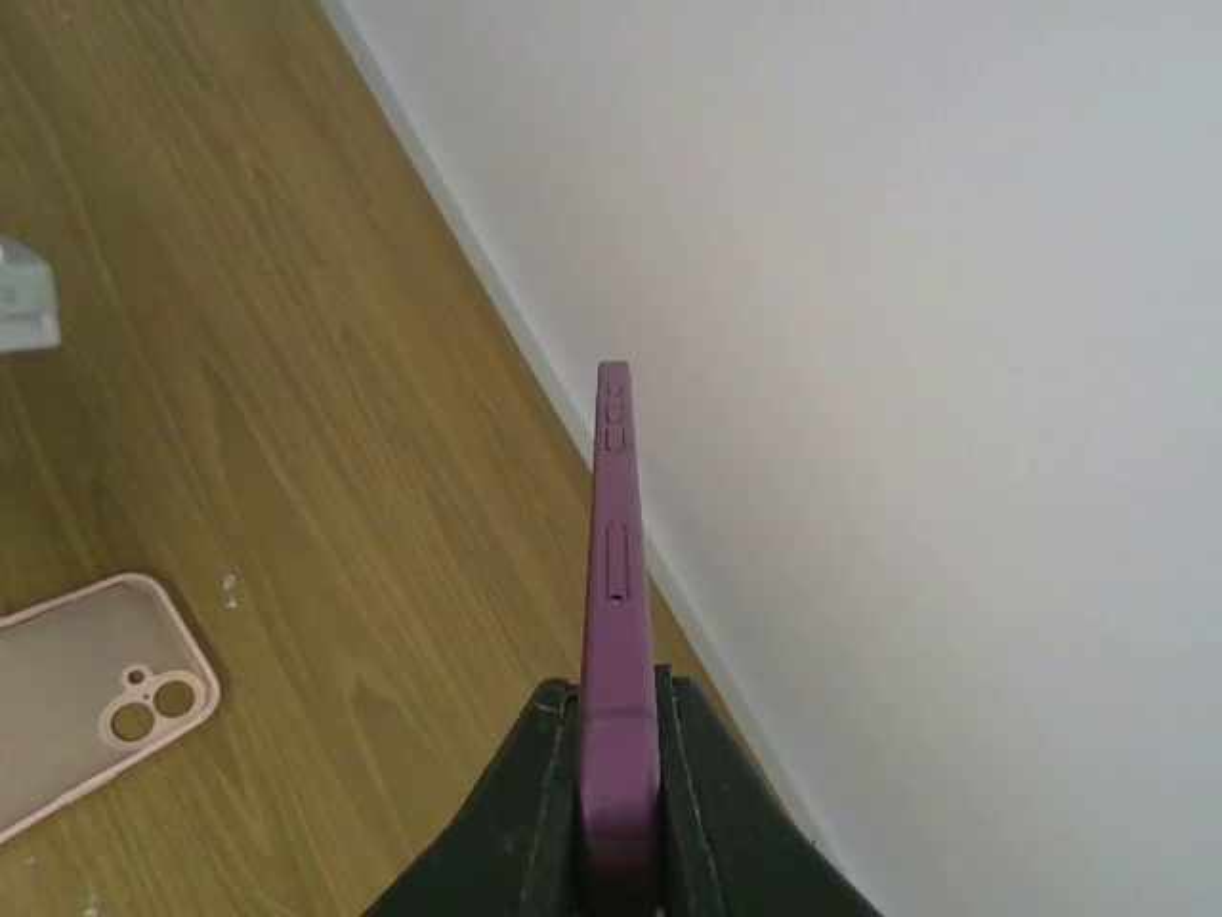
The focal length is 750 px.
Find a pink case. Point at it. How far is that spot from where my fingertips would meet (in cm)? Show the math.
Where the fingertips would meet: pixel (617, 718), depth ≈ 9.6 cm
Pink case: pixel (107, 648), depth ≈ 32.0 cm
Ahead = object depth − fingertip depth = 32.0 − 9.6 = 22.4 cm
Right of the fingertips ≈ -22.0 cm
Down from the fingertips ≈ 4.8 cm
Distance = √(ahead² + right² + down²) = √(22.4² + (-22.0)² + 4.8²) = 31.8 cm
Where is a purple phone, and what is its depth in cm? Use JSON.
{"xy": [621, 763], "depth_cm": 7.3}
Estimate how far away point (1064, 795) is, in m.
0.431
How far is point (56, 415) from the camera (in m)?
0.347
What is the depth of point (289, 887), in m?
0.327
